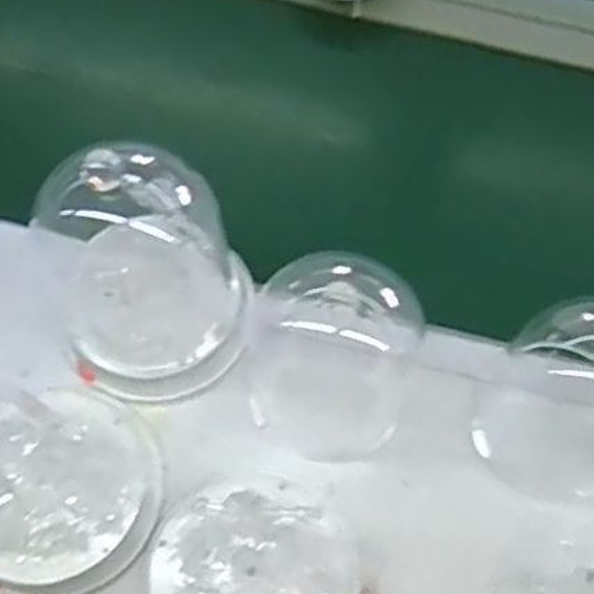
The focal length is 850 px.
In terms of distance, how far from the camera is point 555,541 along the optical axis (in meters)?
0.628

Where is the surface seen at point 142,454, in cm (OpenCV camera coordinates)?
(-11.5, 11.7, 64.0)

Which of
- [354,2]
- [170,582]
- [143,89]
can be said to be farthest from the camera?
[143,89]

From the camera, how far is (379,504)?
2.148 ft

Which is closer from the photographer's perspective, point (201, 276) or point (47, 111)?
point (201, 276)

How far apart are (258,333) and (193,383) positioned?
0.209 ft

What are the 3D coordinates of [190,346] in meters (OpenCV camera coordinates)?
(-0.080, 0.037, 0.651)

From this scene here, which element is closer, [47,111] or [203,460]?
[203,460]

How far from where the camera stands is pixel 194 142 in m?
1.202

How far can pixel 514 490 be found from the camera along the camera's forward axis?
64.2cm

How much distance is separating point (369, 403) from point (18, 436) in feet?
0.857

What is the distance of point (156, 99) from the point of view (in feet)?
3.786

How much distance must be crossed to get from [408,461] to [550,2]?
1.541 ft

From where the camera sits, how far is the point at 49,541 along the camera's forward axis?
605mm

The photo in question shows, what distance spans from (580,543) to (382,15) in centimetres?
51.5

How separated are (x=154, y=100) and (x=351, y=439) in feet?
2.153

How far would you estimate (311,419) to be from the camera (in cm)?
67.1

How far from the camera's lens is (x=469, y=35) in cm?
84.8

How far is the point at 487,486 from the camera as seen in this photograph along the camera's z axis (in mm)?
647

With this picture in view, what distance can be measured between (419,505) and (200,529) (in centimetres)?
17.0

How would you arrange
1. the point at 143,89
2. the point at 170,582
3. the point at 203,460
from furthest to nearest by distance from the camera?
the point at 143,89
the point at 203,460
the point at 170,582

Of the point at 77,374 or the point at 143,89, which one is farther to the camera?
the point at 143,89

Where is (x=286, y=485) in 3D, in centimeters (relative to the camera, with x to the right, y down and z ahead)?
(-0.8, 13.8, 62.4)
